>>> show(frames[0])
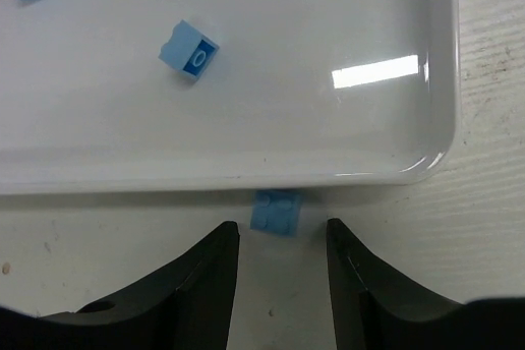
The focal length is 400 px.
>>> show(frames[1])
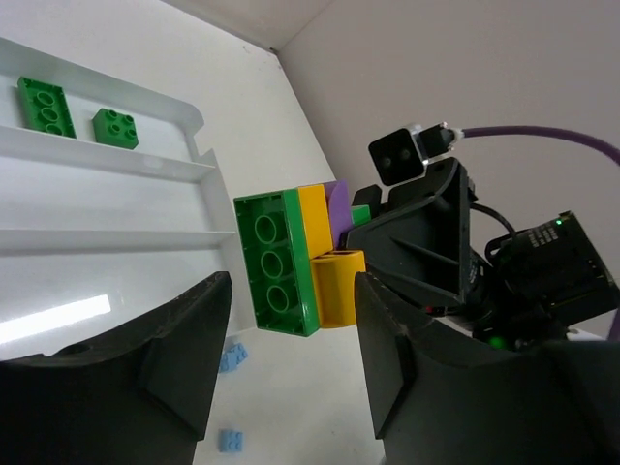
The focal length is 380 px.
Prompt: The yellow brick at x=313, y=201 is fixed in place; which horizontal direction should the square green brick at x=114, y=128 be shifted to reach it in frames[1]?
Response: right

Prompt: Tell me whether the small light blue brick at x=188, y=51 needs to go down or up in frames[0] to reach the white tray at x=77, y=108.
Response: down

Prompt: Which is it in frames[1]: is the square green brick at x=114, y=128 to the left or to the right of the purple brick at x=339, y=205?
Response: left

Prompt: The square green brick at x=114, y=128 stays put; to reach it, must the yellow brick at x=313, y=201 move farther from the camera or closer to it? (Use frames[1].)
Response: farther

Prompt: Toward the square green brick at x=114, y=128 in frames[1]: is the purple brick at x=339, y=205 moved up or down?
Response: up

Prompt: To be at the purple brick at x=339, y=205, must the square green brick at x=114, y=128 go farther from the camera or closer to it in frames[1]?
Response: closer

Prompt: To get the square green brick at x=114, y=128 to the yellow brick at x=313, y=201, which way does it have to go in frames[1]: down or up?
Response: down

